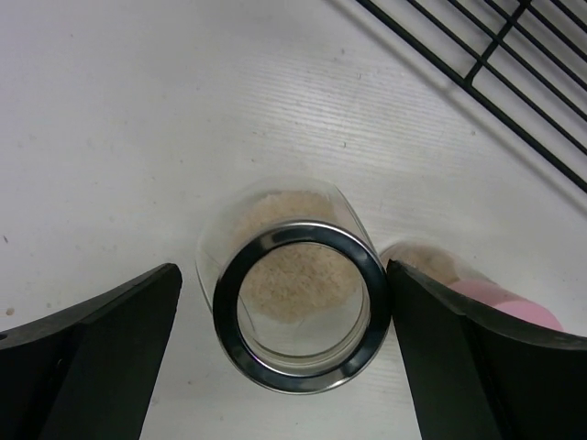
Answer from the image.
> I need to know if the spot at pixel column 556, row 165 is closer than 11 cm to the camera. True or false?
false
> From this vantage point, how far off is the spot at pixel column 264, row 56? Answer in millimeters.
227 mm
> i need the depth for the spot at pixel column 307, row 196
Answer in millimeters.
235 mm
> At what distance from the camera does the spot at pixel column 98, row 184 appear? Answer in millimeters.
225 mm
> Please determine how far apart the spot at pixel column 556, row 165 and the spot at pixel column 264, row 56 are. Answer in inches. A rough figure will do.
8 in
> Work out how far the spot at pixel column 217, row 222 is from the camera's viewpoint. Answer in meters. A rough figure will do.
0.23 m
